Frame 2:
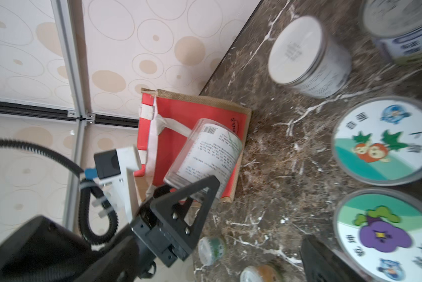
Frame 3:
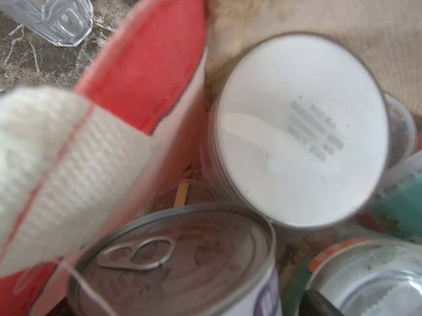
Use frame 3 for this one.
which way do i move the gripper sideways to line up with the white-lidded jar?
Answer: right
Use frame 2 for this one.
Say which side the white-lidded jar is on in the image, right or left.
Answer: right
